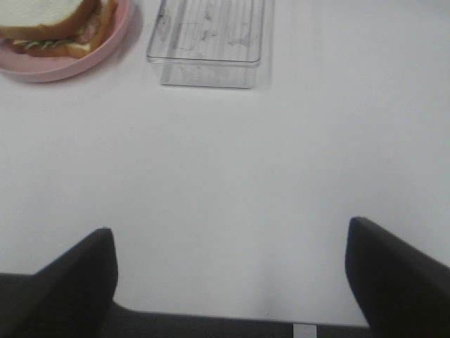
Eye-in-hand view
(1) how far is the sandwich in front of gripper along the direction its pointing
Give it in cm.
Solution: 35.5
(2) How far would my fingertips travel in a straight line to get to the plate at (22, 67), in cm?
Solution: 44.9
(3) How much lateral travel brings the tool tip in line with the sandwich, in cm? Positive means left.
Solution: 21.6
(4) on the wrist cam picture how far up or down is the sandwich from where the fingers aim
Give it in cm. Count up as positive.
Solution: 6.4
